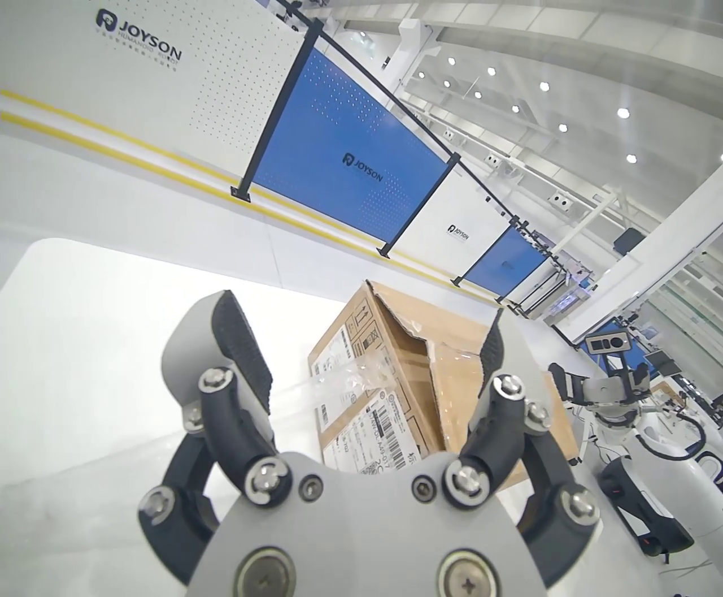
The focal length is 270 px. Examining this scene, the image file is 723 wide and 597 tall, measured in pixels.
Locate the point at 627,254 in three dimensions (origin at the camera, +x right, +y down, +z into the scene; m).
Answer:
(5.333, -0.912, 5.261)

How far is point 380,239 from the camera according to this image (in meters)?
2.74

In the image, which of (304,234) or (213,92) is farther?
(304,234)

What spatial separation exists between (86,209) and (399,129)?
6.416ft

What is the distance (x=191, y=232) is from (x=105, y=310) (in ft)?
4.29

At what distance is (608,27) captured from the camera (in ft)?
17.10

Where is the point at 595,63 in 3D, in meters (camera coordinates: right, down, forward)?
(5.567, -5.785, 5.880)

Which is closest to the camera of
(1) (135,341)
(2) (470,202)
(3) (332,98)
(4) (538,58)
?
(1) (135,341)

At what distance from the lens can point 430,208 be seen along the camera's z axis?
2685mm

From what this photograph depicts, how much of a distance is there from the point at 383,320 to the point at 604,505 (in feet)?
8.87

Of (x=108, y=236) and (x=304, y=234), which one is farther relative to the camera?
(x=304, y=234)

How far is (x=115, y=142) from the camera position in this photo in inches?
55.66

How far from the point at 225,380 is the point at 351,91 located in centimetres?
217.8

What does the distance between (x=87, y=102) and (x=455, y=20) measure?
10147mm

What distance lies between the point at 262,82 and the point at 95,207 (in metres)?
1.14

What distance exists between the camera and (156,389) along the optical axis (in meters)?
0.27

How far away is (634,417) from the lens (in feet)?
1.31

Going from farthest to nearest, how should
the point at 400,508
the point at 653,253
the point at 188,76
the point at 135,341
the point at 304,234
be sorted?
1. the point at 653,253
2. the point at 304,234
3. the point at 188,76
4. the point at 135,341
5. the point at 400,508

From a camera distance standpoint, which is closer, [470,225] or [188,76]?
[188,76]

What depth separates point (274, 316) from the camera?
44.3cm

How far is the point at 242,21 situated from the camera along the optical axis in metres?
1.31

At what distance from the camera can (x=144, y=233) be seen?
117.9 cm

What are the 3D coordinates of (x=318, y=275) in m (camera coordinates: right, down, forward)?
(-0.336, -0.155, 1.824)
